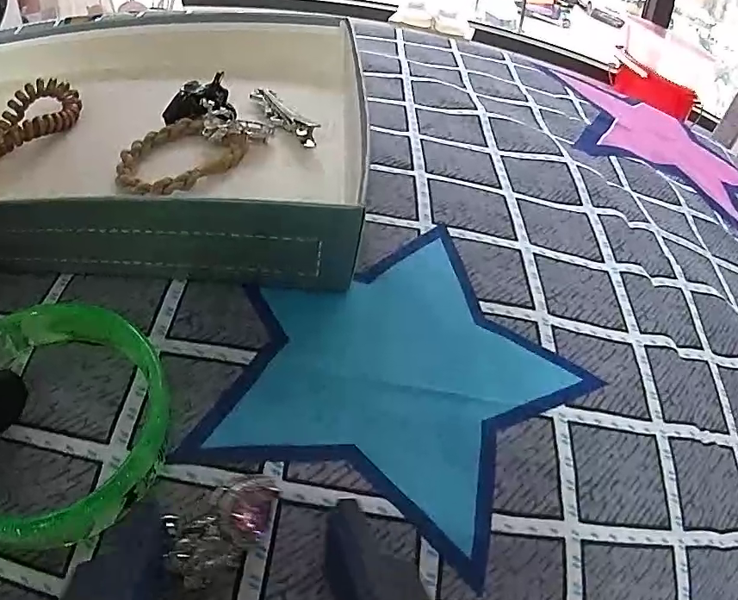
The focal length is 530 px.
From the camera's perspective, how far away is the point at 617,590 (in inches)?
4.76

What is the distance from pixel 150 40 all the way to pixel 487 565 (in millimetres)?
328

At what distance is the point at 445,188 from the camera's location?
0.768 ft

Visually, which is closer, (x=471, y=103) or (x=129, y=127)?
(x=129, y=127)

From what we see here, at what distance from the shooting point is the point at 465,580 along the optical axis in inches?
4.65

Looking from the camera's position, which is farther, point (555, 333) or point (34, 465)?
point (555, 333)

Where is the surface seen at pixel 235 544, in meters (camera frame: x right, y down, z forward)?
(-0.030, 0.057, 0.111)

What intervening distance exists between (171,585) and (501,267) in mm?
159

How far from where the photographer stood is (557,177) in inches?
10.24

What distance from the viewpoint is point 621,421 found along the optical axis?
0.529 ft

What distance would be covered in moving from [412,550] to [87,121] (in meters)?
0.251

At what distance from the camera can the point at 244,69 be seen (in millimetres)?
295

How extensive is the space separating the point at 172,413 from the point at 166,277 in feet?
0.177

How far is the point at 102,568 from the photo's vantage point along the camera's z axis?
0.075 meters

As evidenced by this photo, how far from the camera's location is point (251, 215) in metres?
0.152

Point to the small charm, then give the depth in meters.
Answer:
(221, 520), 0.112 meters

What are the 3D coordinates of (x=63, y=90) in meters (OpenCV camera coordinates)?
(-0.152, -0.119, 0.231)

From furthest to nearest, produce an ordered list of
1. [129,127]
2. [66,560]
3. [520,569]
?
[129,127], [520,569], [66,560]
